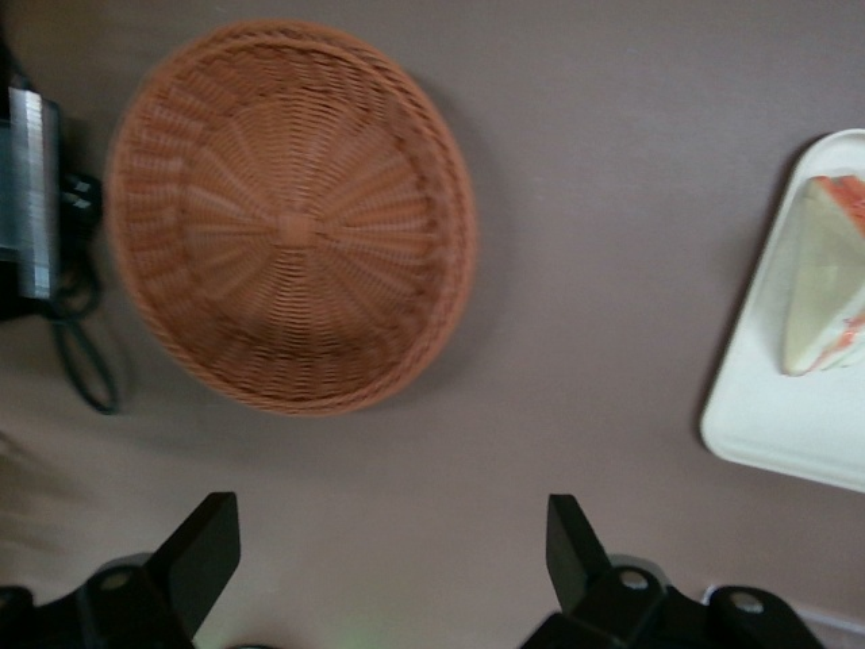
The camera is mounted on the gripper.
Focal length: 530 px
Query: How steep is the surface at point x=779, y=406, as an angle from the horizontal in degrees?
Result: 1
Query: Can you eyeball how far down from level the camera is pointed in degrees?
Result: 73
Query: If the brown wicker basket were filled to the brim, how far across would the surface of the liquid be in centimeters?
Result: 28
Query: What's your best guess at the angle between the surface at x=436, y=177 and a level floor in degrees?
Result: 58
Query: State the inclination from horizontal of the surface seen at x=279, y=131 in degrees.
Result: 6
